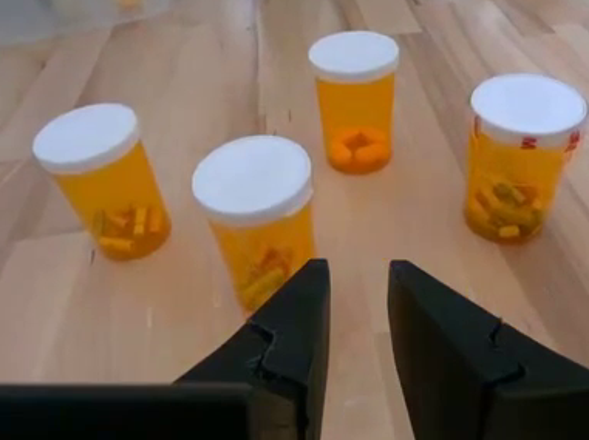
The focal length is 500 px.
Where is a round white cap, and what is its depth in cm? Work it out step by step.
Position in the image: (353, 56)
Edges: (309, 57), (398, 57)
Size in the image = 398 - 309 = 89 px
True size: about 4.3 cm
Depth = focal length * true size / size in the image = 500 * 4.3 / 89 = 24.2 cm
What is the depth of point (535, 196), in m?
0.216
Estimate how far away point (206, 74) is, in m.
0.391
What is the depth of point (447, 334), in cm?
7.3
